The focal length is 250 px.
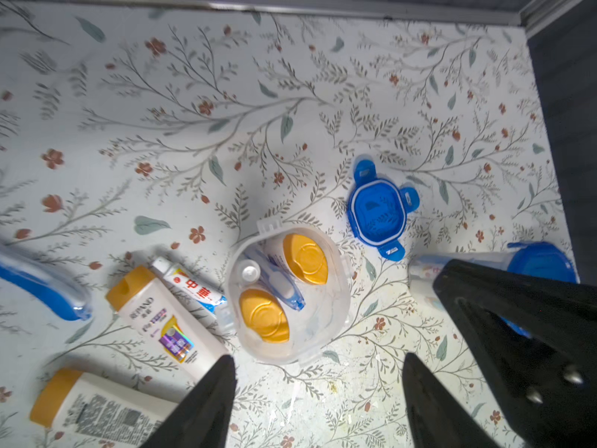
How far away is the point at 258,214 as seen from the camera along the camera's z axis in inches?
11.52

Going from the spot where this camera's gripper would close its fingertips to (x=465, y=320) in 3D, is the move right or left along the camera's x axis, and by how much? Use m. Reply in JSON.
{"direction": "right", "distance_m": 0.084}

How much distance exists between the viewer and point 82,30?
0.264m

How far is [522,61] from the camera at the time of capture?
0.422 meters

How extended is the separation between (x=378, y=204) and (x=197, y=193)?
223 mm

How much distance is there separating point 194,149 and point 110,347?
0.198m

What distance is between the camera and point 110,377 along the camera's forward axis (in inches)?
9.76

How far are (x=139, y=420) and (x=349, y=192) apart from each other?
302 millimetres

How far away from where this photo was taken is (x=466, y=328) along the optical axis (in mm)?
131

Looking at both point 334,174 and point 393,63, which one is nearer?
point 334,174

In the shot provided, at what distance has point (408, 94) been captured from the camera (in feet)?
1.170

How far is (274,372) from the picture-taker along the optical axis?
282mm

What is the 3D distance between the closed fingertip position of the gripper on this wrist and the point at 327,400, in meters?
0.248

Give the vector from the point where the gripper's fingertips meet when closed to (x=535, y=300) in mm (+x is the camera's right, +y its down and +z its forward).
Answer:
(102, -18, 12)

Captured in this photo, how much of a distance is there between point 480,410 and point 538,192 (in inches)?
13.56

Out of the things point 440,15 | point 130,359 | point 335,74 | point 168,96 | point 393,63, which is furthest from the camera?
point 440,15

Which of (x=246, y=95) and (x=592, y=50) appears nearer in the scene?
(x=246, y=95)

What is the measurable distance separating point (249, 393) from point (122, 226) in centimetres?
20.8

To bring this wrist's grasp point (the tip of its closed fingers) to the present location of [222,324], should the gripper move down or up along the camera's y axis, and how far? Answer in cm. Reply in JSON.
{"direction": "down", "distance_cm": 4.9}

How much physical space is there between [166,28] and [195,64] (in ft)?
0.148

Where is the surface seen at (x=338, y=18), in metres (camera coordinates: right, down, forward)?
(0.055, -0.261, 0.338)

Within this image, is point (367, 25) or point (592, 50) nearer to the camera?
point (367, 25)

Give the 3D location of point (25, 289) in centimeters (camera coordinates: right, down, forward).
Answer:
(-23.2, 5.3, 23.0)

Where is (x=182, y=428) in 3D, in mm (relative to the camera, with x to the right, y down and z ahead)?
(-29, 48, 65)

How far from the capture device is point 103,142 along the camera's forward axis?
0.858 feet

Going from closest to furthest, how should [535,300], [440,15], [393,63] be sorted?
[535,300]
[393,63]
[440,15]

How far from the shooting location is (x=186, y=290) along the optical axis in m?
0.252
